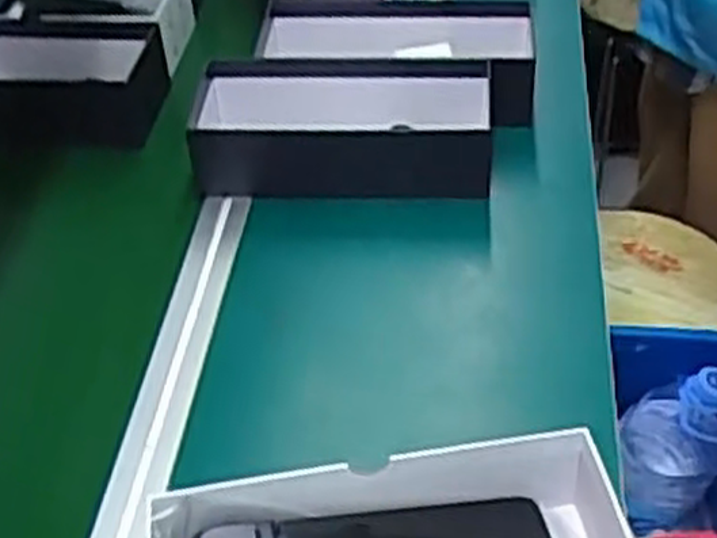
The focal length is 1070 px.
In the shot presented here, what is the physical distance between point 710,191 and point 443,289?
57.7cm

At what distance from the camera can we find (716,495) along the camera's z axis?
1.00 meters

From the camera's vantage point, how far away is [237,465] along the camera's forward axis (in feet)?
2.48

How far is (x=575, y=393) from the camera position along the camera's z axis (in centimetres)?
79.7

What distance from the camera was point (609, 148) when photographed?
6.642 ft

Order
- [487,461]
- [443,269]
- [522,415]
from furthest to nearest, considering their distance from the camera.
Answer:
[443,269] > [522,415] > [487,461]

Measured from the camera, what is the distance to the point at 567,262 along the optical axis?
0.90 meters

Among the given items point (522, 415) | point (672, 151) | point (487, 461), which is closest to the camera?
point (487, 461)

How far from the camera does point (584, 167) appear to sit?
0.96 meters

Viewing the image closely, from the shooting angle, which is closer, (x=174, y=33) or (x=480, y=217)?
(x=480, y=217)

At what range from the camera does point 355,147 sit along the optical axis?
87.7cm

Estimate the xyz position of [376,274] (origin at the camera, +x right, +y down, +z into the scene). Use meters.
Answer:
(0.014, 0.004, 0.853)

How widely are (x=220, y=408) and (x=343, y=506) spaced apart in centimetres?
18.2

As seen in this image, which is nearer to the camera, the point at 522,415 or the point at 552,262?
the point at 522,415

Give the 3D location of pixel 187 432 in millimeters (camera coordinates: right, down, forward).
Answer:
(-124, 119, 782)

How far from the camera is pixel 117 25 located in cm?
102.6

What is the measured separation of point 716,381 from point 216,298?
1.413 ft

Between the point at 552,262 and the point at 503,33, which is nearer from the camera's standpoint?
the point at 552,262

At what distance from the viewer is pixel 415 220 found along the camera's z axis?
2.940ft

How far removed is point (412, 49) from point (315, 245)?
0.25 meters

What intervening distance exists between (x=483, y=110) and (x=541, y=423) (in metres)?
0.33

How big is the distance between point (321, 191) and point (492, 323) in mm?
196

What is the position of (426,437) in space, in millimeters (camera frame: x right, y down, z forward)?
(48, 119, 757)
